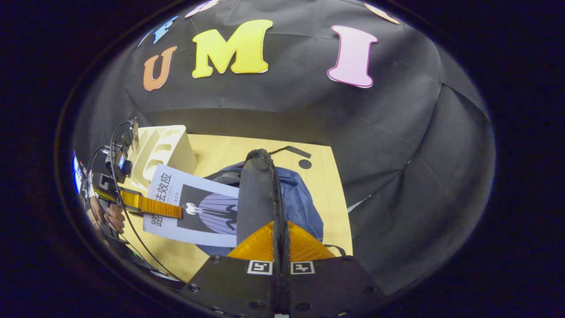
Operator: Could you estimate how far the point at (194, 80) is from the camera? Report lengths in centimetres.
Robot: The camera is 45 cm from the point at (194, 80).
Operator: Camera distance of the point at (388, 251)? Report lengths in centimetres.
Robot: The camera is 50 cm from the point at (388, 251).
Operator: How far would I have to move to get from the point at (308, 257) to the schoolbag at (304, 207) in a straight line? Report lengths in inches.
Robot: 13 in
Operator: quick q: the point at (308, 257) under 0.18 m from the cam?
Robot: yes
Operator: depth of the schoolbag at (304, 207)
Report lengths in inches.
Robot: Depth: 16 in.
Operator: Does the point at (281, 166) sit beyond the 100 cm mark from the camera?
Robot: no
